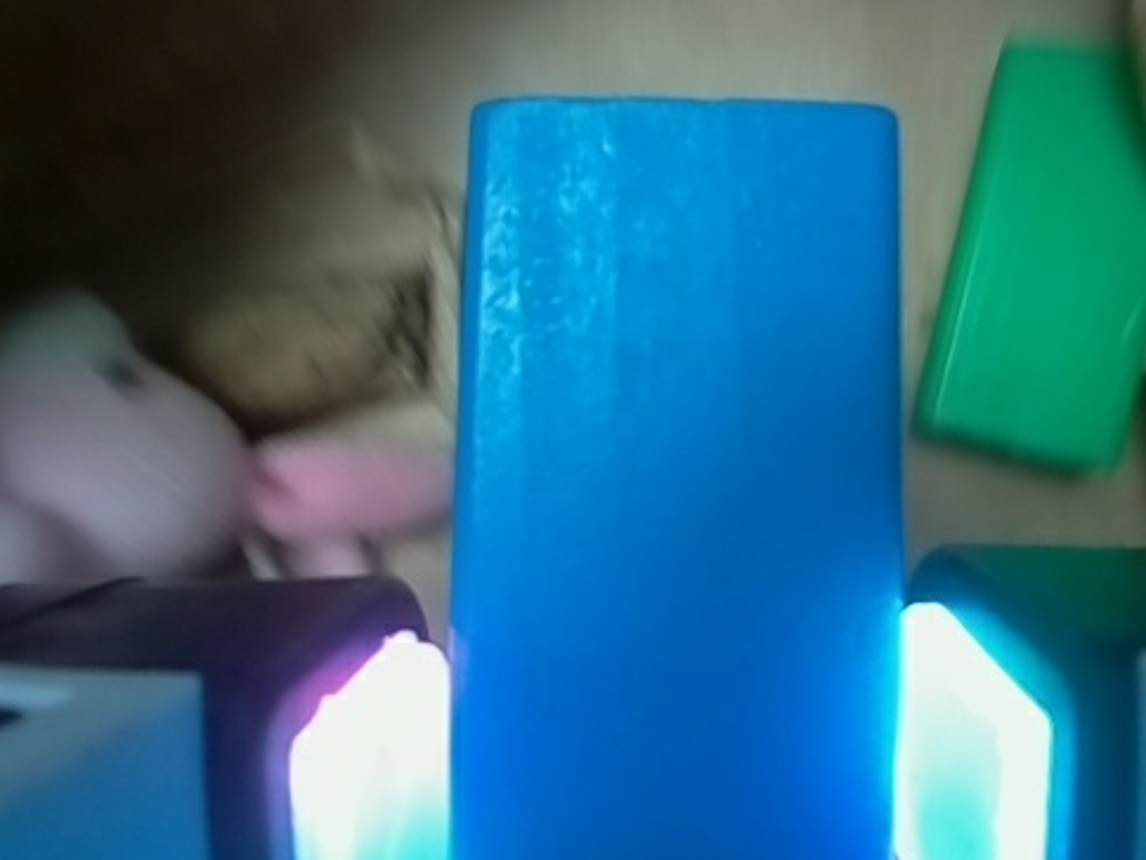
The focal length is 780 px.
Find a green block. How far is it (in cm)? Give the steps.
Pixel: (1047, 258)
Edges: (1013, 459), (1111, 45)
Size in the image = √((1111 − 1013)² + (459 − 45)²) = 425 px
Real size ≈ 6.3 cm
Distance = focal length × real size ÷ size in the image = 780 × 6.3 ÷ 425 = 11.6 cm
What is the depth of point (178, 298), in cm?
13.6
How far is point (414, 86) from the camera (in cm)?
14.0
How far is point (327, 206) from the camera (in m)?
0.136
